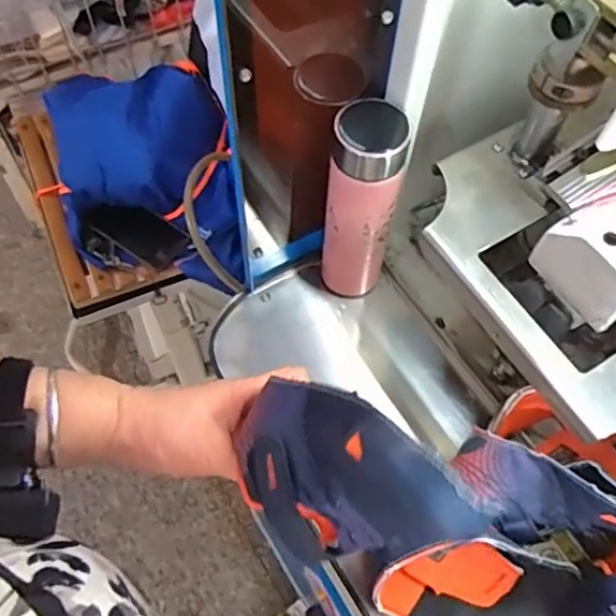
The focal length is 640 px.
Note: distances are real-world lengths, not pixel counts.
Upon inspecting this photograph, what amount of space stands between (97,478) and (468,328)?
1.02 metres

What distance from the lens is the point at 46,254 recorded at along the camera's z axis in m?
1.62

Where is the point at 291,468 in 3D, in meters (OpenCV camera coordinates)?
(-0.010, 0.092, 0.366)

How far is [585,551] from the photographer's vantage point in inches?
22.86

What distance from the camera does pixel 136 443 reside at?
41.1 centimetres

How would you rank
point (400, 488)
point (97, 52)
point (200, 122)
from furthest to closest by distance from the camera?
point (97, 52) → point (200, 122) → point (400, 488)

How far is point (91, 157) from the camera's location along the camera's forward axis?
3.113ft

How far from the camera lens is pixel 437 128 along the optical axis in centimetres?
64.9

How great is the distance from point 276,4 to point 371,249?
0.27 meters

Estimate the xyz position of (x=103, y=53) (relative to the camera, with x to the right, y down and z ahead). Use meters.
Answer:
(-0.396, -0.494, 1.232)

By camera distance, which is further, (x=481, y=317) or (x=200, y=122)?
(x=200, y=122)

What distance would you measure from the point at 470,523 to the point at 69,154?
869mm

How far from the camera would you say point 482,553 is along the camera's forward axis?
0.54 metres

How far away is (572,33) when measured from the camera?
421 mm

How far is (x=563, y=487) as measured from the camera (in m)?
0.49

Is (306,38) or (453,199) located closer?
(453,199)

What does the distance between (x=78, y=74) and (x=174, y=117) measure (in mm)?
340

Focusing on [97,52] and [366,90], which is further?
[97,52]

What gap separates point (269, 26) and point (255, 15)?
0.02 meters

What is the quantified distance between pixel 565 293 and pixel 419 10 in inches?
9.60

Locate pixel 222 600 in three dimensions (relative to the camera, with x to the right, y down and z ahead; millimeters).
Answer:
(-170, 583, 1269)

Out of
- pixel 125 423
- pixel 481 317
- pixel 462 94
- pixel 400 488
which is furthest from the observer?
pixel 462 94

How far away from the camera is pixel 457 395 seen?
2.135ft
